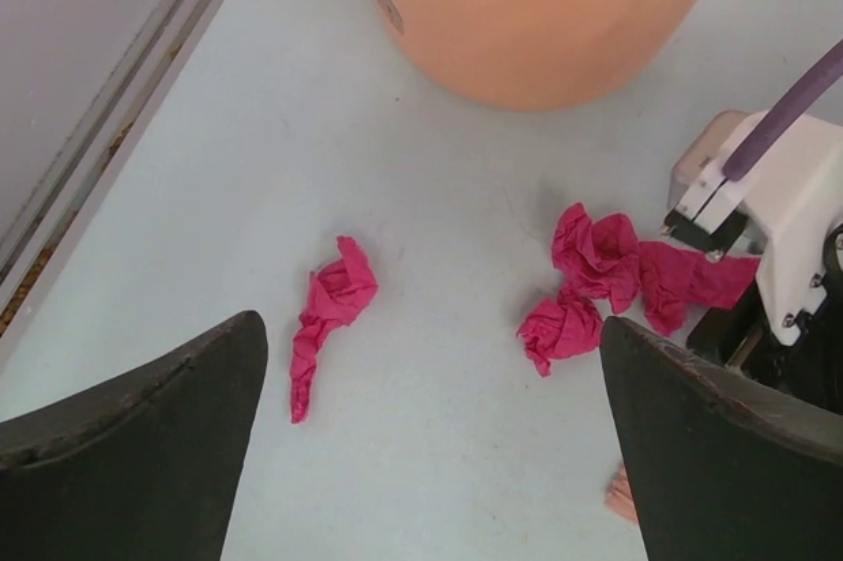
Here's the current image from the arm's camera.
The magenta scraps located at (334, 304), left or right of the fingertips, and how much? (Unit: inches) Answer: 2.1 inches left
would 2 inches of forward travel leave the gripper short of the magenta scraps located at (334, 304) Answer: yep
